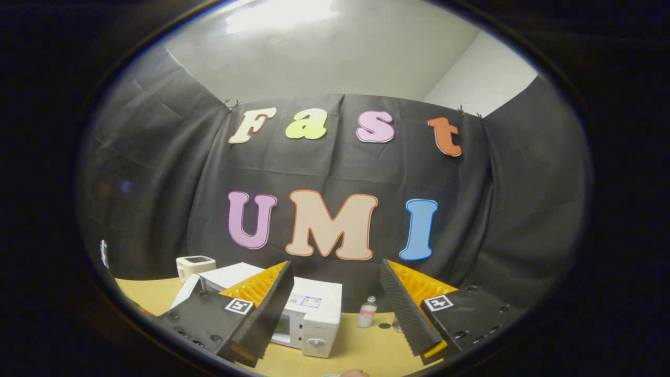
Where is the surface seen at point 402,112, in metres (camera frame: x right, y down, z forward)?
(0.374, -0.503, 0.783)

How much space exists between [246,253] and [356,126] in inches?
35.47

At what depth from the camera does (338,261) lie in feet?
2.13

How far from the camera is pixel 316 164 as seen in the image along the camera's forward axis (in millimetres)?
749

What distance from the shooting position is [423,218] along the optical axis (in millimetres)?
668

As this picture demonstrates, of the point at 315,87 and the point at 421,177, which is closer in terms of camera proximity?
the point at 421,177

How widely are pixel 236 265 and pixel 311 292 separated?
0.34m

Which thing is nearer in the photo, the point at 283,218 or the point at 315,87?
the point at 283,218

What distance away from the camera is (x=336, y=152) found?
762 millimetres

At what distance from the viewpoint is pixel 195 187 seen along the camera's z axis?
29.54 inches

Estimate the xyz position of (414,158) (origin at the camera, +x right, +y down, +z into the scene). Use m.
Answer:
(0.374, -0.184, 0.720)

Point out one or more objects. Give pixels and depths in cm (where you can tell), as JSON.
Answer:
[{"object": "food", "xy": [280, 328]}, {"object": "small bottle", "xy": [368, 312], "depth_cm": 47.2}, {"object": "microwave", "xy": [314, 314], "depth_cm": 29.4}]

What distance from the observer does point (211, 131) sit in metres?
0.82

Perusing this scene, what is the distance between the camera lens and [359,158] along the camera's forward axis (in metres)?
0.74

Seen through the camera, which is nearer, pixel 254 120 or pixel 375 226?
pixel 375 226

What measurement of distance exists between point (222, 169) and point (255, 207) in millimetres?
364

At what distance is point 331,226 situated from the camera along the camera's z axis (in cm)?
68.4

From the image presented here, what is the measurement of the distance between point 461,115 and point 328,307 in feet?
4.24
